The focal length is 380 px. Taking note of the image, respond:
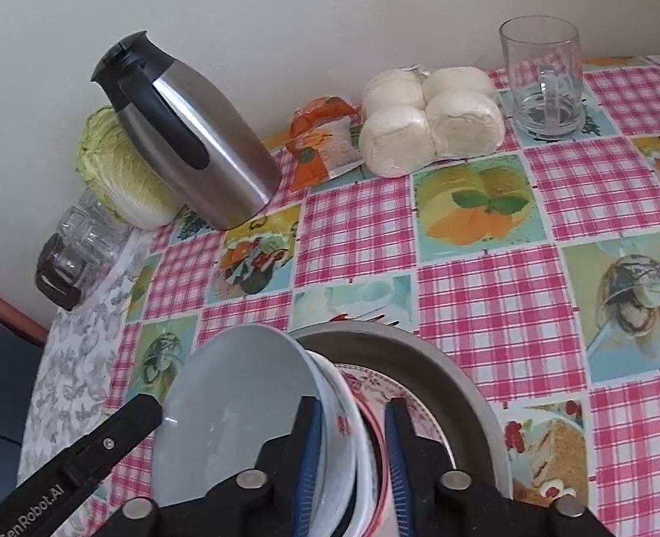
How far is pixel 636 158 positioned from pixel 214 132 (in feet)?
1.441

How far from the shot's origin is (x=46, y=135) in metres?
0.571

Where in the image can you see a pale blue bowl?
[231,416]

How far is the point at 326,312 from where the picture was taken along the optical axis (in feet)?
1.101

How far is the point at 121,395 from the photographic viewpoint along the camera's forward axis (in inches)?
16.14

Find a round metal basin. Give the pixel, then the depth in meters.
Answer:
(465, 385), 0.193 meters

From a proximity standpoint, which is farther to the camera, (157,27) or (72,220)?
(72,220)

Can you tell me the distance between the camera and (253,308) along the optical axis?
38.1 cm

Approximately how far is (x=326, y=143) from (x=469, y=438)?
1.112ft

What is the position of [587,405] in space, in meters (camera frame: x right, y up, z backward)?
(0.172, -0.087, -0.198)

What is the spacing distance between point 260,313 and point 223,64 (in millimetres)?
380

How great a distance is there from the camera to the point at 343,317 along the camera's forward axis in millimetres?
326

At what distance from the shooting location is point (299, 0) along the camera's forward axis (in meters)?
0.409

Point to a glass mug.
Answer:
(545, 78)

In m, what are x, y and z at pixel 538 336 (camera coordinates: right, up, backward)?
(0.150, -0.046, -0.240)

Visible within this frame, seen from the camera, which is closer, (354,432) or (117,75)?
(354,432)

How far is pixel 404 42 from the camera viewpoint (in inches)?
17.74

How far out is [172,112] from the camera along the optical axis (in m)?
0.311

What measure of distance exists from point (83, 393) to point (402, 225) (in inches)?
19.74

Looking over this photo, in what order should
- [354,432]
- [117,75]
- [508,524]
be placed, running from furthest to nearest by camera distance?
[117,75]
[354,432]
[508,524]
